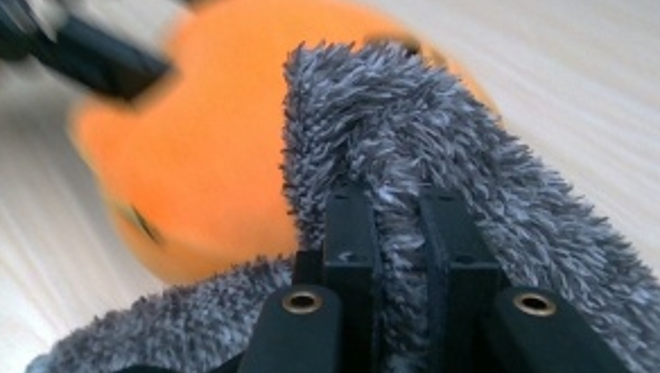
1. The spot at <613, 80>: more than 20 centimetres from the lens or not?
yes
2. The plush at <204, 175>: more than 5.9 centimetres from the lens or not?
yes
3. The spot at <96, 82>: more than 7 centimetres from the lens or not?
yes
